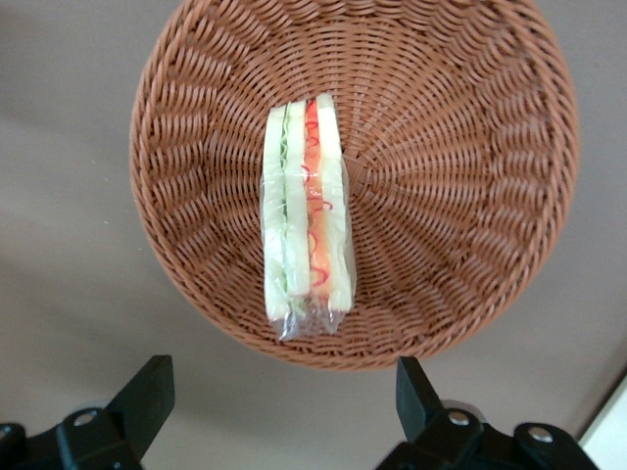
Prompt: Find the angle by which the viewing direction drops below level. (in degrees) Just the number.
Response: 72

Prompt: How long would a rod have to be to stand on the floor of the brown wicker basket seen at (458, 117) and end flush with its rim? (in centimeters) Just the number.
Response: 4.3

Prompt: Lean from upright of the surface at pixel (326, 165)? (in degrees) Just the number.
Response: 50

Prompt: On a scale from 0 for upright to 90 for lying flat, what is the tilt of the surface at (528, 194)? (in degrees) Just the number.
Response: 27

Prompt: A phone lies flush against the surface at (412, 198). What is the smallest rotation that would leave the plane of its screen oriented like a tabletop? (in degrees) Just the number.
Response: 6

